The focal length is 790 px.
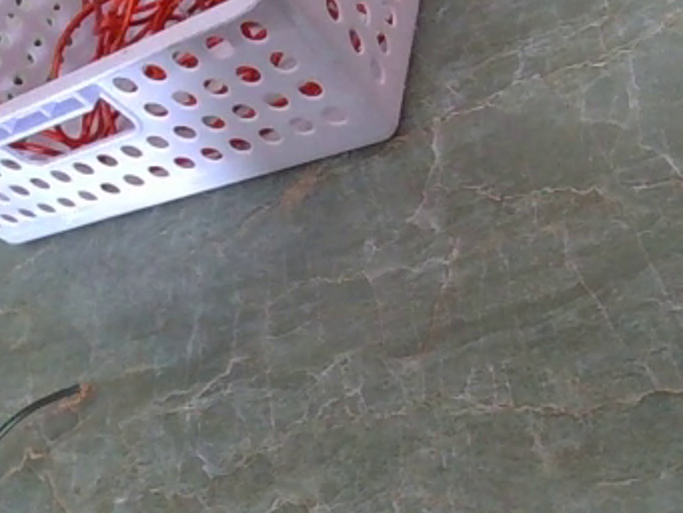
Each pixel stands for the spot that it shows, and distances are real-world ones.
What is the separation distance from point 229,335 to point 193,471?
0.050m

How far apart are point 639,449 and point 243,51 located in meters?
0.166

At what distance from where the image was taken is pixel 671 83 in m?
0.232

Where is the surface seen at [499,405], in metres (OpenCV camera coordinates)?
(0.043, 0.040, 0.210)

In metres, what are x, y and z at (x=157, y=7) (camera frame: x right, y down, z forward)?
(-0.093, -0.126, 0.401)

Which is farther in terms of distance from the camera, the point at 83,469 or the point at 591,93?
the point at 83,469

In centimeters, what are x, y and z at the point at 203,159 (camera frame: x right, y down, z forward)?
(-5.5, -3.8, 31.4)

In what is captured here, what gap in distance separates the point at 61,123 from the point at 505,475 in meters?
0.214

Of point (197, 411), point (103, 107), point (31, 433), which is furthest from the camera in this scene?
point (31, 433)

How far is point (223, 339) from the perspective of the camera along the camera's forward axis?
11.31 inches

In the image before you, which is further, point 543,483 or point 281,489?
point 281,489

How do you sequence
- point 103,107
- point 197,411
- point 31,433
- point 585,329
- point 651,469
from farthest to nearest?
point 31,433 → point 103,107 → point 197,411 → point 585,329 → point 651,469

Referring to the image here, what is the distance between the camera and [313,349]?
0.259 metres

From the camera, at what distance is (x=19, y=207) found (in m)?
0.370

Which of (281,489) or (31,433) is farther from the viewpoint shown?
(31,433)

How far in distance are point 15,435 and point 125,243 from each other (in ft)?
0.307

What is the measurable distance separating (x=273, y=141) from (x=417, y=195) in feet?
0.207

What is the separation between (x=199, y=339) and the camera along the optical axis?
295mm

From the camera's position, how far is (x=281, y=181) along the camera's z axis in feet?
1.038

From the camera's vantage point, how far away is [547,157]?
245mm

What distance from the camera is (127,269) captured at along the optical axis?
347 mm

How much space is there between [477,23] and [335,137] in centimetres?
7.2

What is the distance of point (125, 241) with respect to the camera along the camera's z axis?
0.359 metres
